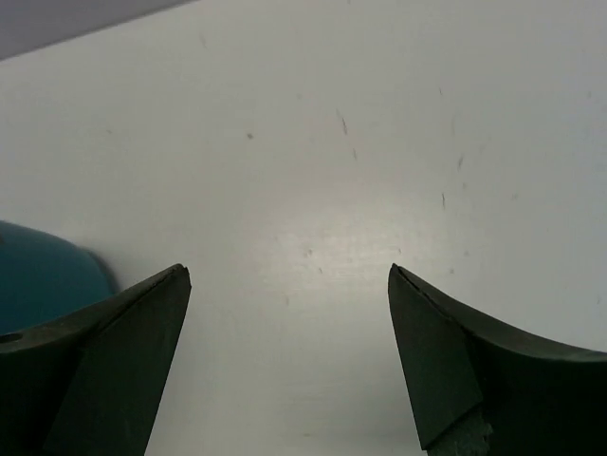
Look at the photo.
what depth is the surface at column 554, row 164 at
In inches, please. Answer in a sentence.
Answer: Along the camera's viewing axis, the surface at column 554, row 164 is 13.6 in out.
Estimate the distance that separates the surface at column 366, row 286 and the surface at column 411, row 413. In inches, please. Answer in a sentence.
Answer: A string stretched from the surface at column 366, row 286 to the surface at column 411, row 413 would measure 4.8 in.
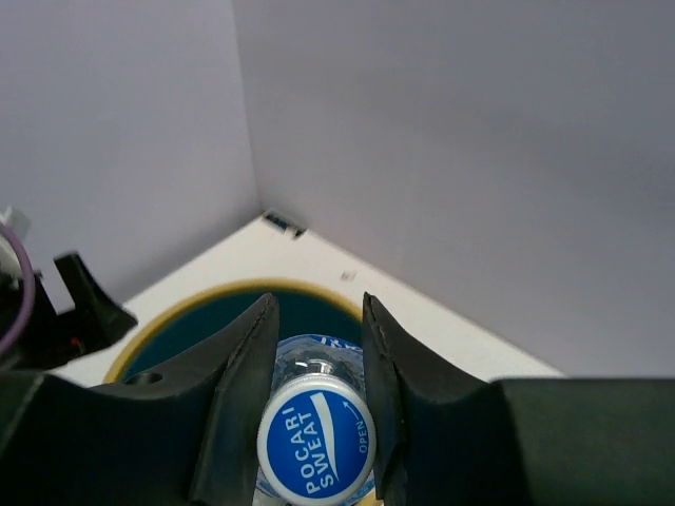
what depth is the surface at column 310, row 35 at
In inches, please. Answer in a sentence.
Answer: Along the camera's viewing axis, the surface at column 310, row 35 is 25.4 in out.
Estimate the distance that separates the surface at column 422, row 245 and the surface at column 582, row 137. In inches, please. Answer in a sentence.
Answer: A string stretched from the surface at column 422, row 245 to the surface at column 582, row 137 would measure 11.9 in.
